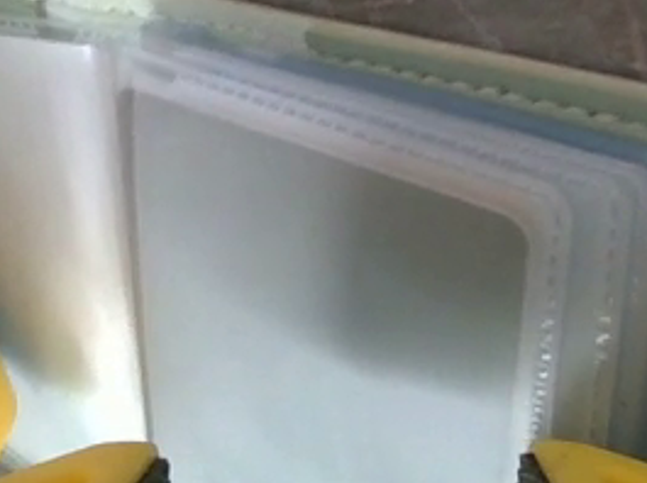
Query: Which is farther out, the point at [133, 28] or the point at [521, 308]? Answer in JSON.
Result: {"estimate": "point at [133, 28]"}
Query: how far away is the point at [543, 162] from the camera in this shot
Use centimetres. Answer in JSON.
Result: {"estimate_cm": 9.0}
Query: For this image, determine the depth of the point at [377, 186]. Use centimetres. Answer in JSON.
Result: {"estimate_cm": 10.1}
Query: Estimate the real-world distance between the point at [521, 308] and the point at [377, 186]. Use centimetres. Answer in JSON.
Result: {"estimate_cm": 1.9}
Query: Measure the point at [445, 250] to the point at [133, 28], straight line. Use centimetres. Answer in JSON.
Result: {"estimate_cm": 5.2}
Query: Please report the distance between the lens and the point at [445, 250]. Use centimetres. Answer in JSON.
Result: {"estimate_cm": 9.8}
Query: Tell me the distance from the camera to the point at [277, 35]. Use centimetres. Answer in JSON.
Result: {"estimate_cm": 10.9}
